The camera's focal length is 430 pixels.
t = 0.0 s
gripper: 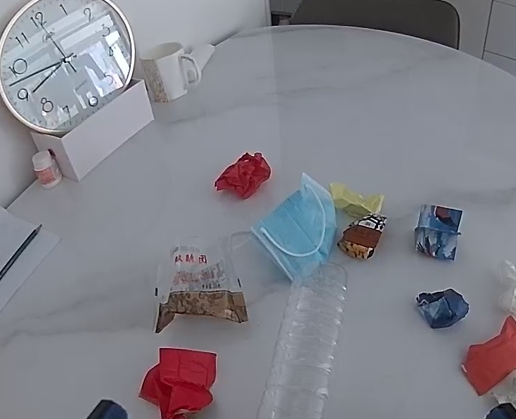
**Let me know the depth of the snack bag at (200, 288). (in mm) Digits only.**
424

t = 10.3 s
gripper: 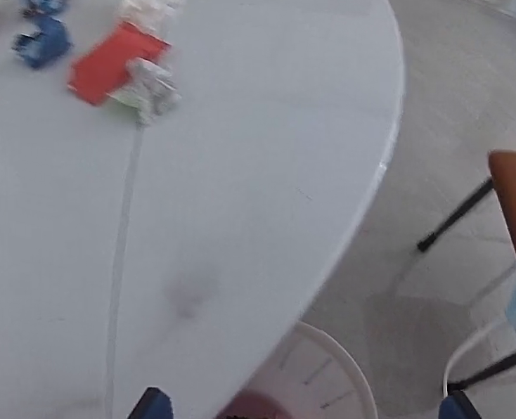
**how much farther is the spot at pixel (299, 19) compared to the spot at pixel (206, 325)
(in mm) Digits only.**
179

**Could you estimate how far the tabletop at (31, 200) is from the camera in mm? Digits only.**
257

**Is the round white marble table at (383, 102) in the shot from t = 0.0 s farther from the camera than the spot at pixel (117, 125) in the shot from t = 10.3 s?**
yes

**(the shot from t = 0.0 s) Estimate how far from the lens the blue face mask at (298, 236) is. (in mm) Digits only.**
462

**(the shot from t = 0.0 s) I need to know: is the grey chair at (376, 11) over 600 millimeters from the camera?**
yes

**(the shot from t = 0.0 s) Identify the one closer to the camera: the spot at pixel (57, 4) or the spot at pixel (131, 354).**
spot at pixel (131, 354)

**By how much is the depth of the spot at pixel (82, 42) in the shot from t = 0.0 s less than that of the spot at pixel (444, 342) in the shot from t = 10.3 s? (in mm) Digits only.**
348

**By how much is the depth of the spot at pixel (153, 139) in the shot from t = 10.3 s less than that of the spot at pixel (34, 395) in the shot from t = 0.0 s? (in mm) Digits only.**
102

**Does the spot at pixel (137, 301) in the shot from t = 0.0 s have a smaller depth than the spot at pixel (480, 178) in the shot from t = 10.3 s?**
yes

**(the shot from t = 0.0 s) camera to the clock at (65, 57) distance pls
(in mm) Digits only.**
648

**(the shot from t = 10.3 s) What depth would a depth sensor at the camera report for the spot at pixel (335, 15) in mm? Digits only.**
418

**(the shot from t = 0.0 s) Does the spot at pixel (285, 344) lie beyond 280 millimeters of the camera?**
yes

